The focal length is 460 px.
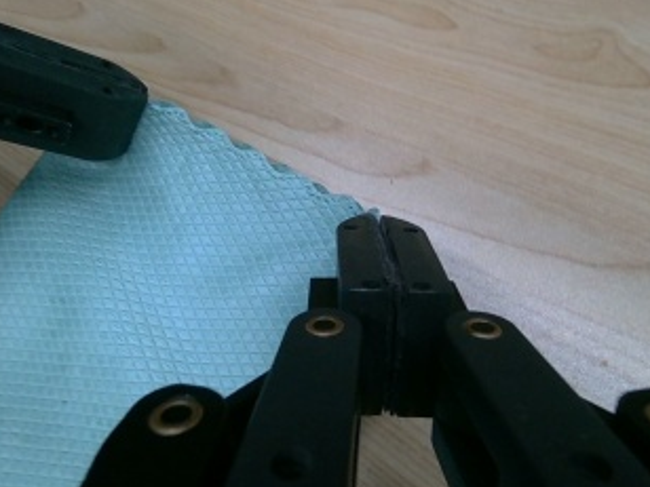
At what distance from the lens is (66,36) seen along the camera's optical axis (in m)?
0.193

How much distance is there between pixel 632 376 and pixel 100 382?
12.5 cm

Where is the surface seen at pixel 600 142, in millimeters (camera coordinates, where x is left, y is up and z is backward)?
(-83, 30, -134)

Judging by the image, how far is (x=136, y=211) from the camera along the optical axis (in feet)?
0.420

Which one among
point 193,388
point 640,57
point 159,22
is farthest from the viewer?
point 159,22

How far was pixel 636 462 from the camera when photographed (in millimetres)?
46

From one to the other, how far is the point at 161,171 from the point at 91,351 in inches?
1.95

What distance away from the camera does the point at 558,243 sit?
4.85 inches

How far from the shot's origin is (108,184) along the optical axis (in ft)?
0.430

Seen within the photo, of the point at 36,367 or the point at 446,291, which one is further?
the point at 36,367

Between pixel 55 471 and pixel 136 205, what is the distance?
0.066m

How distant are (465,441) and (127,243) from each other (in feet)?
0.327

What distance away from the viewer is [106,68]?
13.0 cm

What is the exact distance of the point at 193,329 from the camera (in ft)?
0.366

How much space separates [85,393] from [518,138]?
0.449ft

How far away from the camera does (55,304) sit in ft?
0.397

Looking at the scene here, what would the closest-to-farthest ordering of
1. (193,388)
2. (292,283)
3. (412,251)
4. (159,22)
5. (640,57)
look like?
(193,388)
(412,251)
(292,283)
(640,57)
(159,22)

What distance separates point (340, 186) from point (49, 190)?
0.275ft

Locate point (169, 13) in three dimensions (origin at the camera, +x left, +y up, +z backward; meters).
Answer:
(0.064, 0.095, -0.189)

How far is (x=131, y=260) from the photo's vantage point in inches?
4.92

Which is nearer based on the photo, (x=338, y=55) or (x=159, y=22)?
(x=338, y=55)

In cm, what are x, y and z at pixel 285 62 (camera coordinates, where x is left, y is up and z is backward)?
(1.4, 6.7, -16.8)
